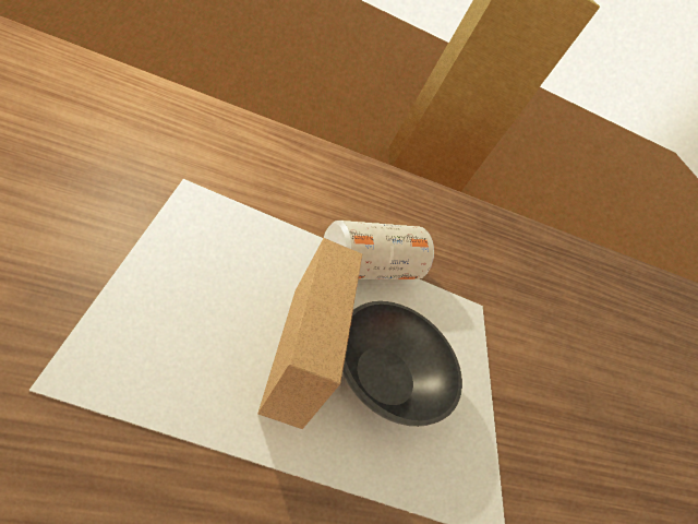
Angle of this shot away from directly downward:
49 deg
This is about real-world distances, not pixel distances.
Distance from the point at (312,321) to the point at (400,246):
190 mm
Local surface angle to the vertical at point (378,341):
53 deg
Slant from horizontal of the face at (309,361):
0 deg
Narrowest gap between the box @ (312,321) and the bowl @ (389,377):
5 mm
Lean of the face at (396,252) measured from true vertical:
47 deg
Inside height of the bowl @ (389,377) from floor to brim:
36 mm
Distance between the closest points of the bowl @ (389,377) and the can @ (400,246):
45 mm
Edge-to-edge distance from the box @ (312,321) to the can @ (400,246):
21 mm
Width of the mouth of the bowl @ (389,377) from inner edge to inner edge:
125 mm
